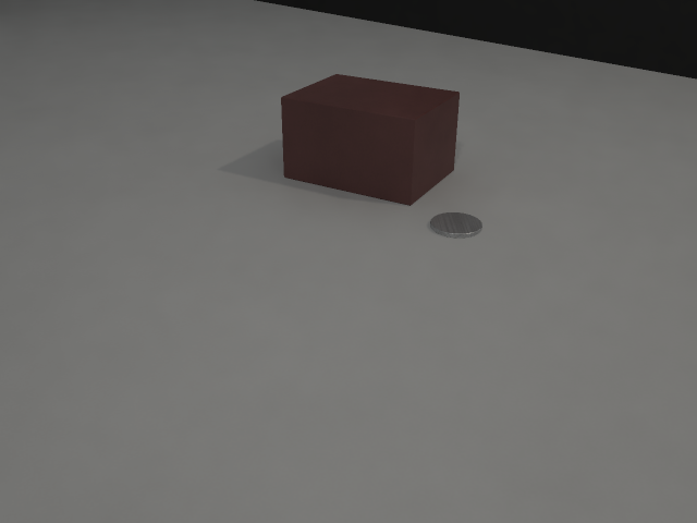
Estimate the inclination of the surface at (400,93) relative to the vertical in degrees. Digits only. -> 90
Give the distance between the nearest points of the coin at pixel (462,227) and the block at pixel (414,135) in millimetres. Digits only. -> 17
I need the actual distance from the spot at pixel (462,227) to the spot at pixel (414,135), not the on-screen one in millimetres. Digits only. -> 46
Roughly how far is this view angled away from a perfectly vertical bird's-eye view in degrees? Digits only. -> 62
